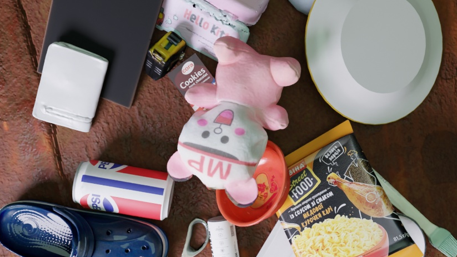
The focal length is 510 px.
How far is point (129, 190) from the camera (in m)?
0.701
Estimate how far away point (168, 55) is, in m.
0.703
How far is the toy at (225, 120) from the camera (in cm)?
69.5
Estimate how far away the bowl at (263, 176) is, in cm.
73.9
